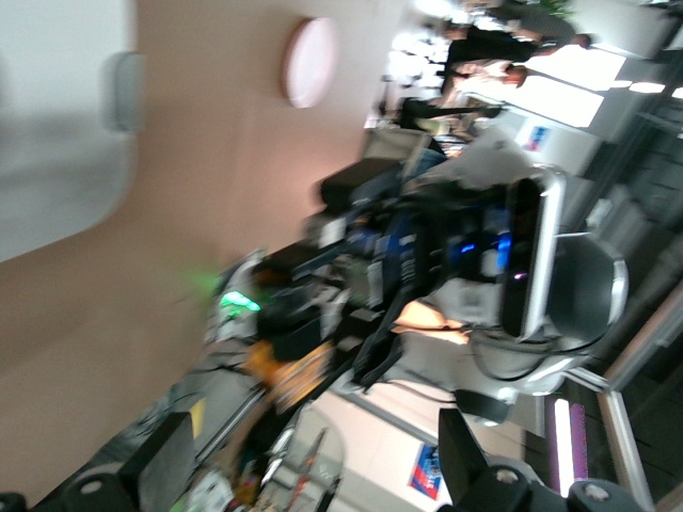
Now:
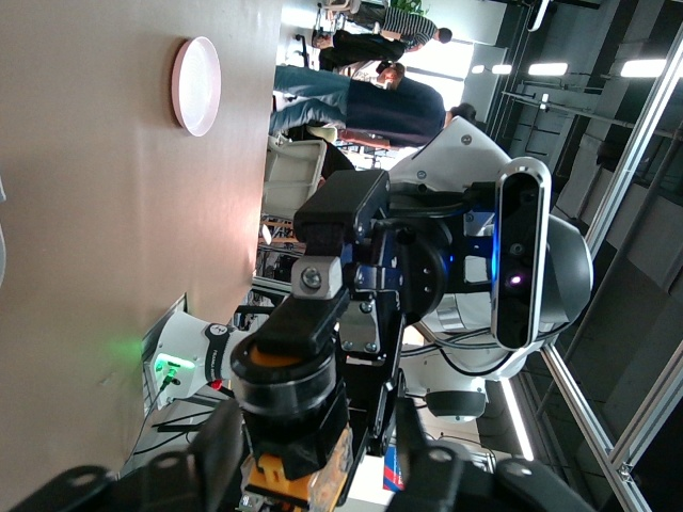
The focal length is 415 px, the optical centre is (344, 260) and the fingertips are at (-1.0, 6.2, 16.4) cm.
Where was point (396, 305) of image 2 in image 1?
[401, 275]
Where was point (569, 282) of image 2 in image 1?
[590, 301]
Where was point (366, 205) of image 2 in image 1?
[372, 183]
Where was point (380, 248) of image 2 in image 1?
[390, 222]
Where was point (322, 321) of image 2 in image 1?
[306, 260]
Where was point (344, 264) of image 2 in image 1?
[346, 226]
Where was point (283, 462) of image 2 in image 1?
[273, 346]
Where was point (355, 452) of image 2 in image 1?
[335, 369]
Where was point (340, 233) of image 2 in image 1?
[341, 199]
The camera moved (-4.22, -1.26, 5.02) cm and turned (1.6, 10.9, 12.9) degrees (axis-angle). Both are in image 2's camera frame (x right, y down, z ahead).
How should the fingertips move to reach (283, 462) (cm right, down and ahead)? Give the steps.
In image 1: (273, 346)
Lens distortion: small
With the camera's turn undone = (273, 346) rotated by (-1.6, -10.9, -12.9) degrees = (212, 386)
Shift in y = 386 − 462 = -76 px
Pixels from centre = 386 − 260 = 126 px
Depth = (focal length × move down − pixels from centre × move ahead) ÷ shift = (415 × (-1.26) − 126 × 5.02) ÷ (-76) = (-522.9 − 632.52) ÷ (-76) = -1155.42 ÷ (-76) = 15.2 cm
Right of the camera = (x − centre x) × depth ÷ focal length = (283 − 344) × 15.2 ÷ 415 = -2.2 cm
Down from the camera = (y − centre y) × depth ÷ focal length = (462 − 260) × 15.2 ÷ 415 = 7.4 cm
Offset = (right, down, depth) − fingertips = (-2.2, 7.4, 15.2) − (-1.0, 6.2, 16.4) = (-1.2, 1.2, -1.2) cm
Would the fingertips close on that exact spot? maybe
